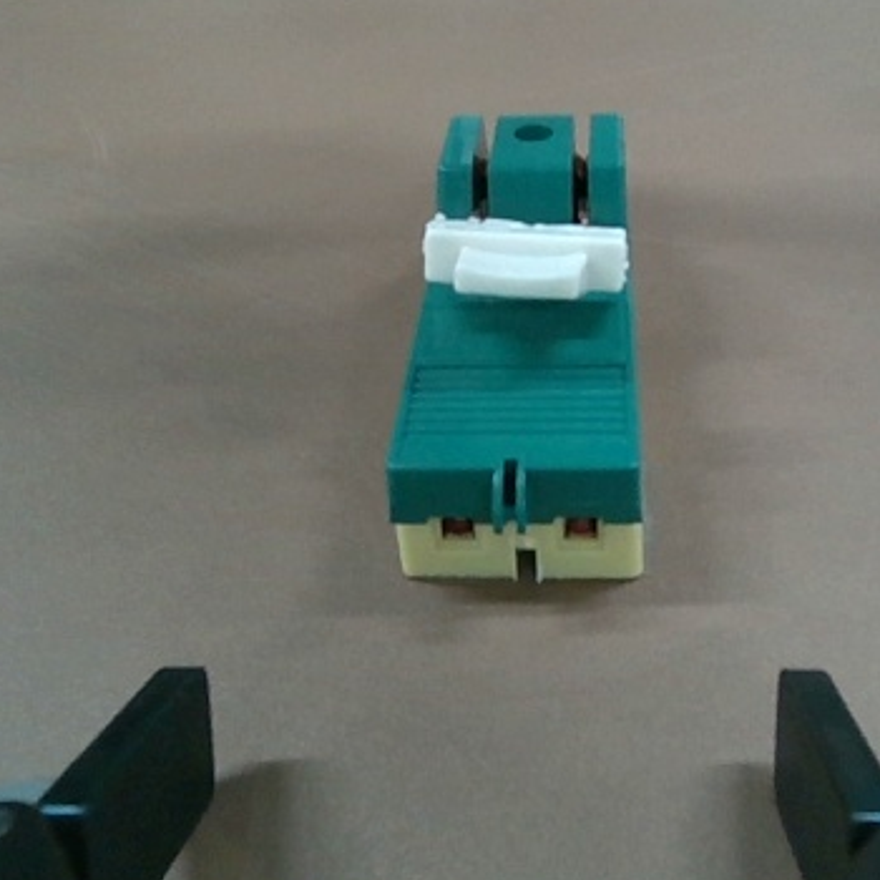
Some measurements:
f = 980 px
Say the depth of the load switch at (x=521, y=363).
The load switch at (x=521, y=363) is at a depth of 181 millimeters.
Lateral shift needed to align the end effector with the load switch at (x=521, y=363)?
The lateral move that lines the hand up with the load switch at (x=521, y=363) is 4 millimeters to the right.
